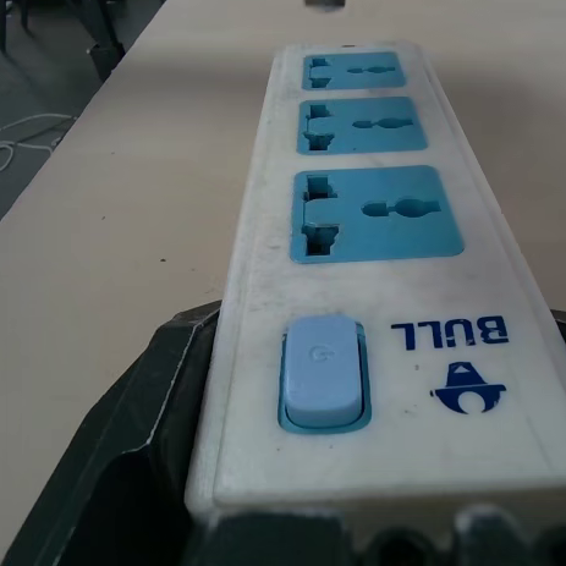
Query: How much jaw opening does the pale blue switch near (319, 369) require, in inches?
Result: 0.4 inches
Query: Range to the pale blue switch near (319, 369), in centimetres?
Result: 6.7 centimetres
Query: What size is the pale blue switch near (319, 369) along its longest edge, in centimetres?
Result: 1.7 centimetres
